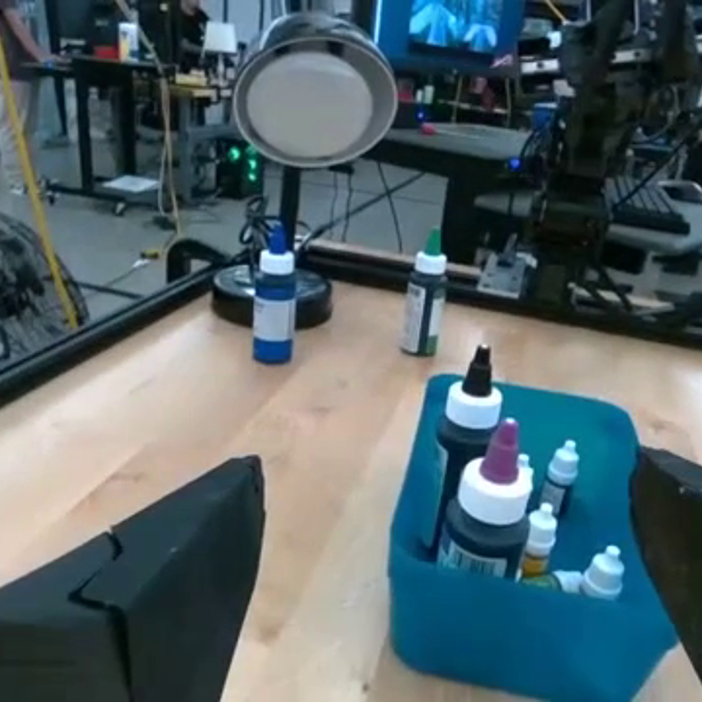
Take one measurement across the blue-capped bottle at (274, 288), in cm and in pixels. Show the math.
Physical size ≈ 12.0 cm
Endpoints: (274, 225), (274, 363)
Size in the image = 363 − 225 = 138 px
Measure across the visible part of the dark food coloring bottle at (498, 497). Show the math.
Physical size ≈ 3.0 cm
Endpoints: (458, 489), (527, 503)
Size in the image = √((527 − 458)² + (503 − 489)²) = 70 px
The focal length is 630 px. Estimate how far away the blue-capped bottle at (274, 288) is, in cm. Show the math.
Depth = focal length × physical size / size in the image = 630 × 12.0 / 138 = 54.8 cm
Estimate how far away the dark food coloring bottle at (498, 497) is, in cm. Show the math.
Depth = focal length × physical size / size in the image = 630 × 3.0 / 70 = 27.0 cm
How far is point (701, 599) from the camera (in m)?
0.085
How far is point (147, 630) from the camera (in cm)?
6.5
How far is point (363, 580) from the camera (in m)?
0.338
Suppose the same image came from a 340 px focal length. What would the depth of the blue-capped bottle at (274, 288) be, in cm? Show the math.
Depth = focal length × physical size / size in the image = 340 × 12.0 / 138 = 29.6 cm
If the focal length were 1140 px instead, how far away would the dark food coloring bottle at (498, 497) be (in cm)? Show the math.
Depth = focal length × physical size / size in the image = 1140 × 3.0 / 70 = 48.9 cm
